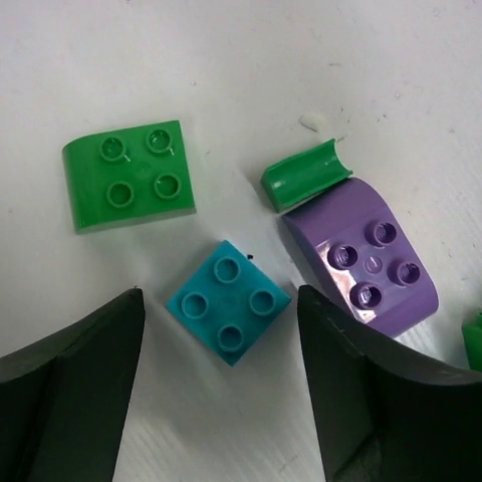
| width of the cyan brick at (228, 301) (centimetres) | 3.1 |
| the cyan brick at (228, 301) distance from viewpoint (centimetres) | 13.5 |
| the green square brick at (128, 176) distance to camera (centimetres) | 13.6 |
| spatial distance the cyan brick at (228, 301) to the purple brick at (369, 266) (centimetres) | 5.0 |
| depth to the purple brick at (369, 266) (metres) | 0.137 |
